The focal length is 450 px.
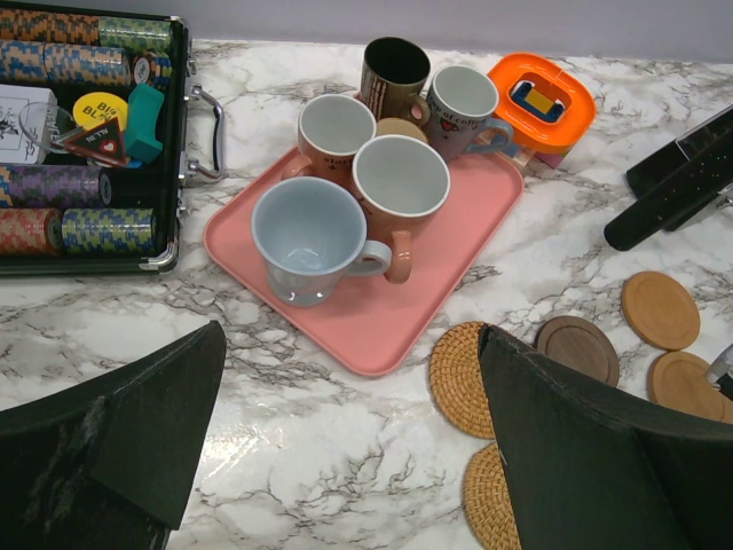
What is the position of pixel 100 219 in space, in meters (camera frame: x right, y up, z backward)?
(-0.219, 0.050, -0.362)

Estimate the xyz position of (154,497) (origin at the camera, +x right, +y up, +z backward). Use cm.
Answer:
(-4.9, -5.0, -10.1)

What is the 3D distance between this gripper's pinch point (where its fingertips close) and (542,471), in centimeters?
7.2

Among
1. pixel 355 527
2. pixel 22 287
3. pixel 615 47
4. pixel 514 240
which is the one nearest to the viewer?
pixel 355 527

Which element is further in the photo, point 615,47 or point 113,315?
point 615,47

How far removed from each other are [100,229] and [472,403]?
1.137 ft

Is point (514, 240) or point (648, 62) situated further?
point (648, 62)

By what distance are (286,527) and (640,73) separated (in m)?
0.75

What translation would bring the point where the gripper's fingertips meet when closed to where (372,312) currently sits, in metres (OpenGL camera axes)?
(0.009, -0.011, -0.272)

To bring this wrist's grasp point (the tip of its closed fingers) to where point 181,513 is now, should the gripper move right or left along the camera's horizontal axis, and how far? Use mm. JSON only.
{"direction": "left", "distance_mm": 43}

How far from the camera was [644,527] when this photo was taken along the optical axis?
0.06 meters

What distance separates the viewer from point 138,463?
0.10 m

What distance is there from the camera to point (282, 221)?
37.2 centimetres

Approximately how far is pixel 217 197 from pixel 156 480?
0.38 metres

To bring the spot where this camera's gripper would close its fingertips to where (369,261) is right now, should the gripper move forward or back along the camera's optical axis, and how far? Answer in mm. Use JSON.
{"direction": "forward", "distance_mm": 214}

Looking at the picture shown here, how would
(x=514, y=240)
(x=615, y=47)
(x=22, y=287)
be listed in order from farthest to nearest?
1. (x=615, y=47)
2. (x=514, y=240)
3. (x=22, y=287)

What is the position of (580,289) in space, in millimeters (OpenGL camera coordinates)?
(225, -9, -478)

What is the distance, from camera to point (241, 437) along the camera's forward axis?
35.9 cm

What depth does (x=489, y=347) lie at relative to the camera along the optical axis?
14.1cm

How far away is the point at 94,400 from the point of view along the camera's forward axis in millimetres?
85

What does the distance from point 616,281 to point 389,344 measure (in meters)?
0.27

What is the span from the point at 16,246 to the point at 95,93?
6.98 inches

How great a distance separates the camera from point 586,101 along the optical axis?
517 mm

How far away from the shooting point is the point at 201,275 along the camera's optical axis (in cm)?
40.7

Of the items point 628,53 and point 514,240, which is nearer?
point 514,240

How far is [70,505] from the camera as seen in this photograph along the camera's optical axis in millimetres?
74

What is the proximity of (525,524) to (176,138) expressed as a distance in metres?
0.43
